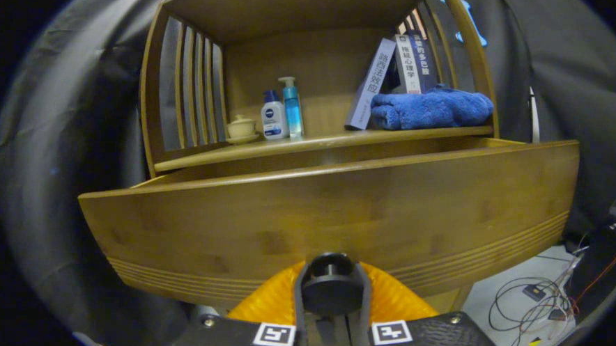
Query: Next, the distance between the countertop at <315, 145> and the round dark drawer knob at <332, 287>. In cm, please. No need to be exact. Don't use digits.
Result: Twenty-two centimetres.
Query: Let me know the depth of the countertop at <315, 145>. In cm, please. No need to be exact. Don't use digits.
Result: Twenty-nine centimetres.
Query: What's the camera's distance to the small lidded cup at <242, 129>? In cm, please. No need to be exact. Don't use digits.
Result: Fifty-six centimetres.
Query: Compute the depth of the folded blue towel at <430, 107> in camera coordinates. In cm, please. No need to be exact. Don't use digits.
Result: Twenty-seven centimetres.
Query: What's the distance from my viewpoint to the point at <382, 202>? In cm, please. No need to be exact. Don't use digits.
Result: Thirteen centimetres.
